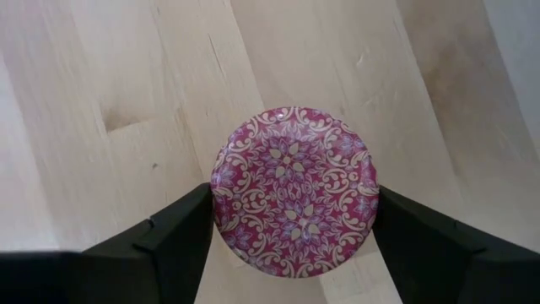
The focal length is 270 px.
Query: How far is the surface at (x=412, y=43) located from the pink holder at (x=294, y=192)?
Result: 0.126 meters
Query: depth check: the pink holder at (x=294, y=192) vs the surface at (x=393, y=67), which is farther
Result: The surface at (x=393, y=67)
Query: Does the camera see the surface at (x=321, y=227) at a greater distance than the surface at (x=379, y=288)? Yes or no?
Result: No
